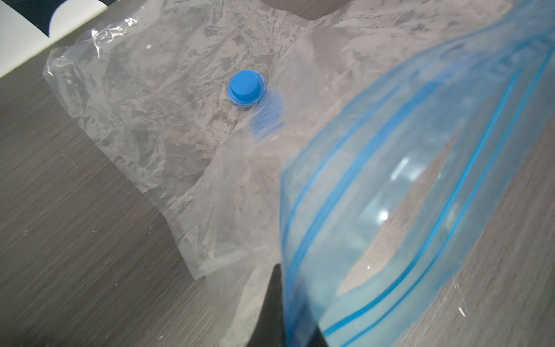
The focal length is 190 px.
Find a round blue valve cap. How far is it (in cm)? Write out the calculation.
Location: (247, 83)
Opposite edges: (227, 87), (265, 87)
Size in the image = 265 - 227 = 38 px
True size ≈ 4.8 cm
Distance from the camera = focal length · true size / size in the image = 190 · 4.8 / 38 = 24.0 cm
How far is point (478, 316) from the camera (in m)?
0.200
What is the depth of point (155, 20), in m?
0.298
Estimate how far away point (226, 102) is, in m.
0.251
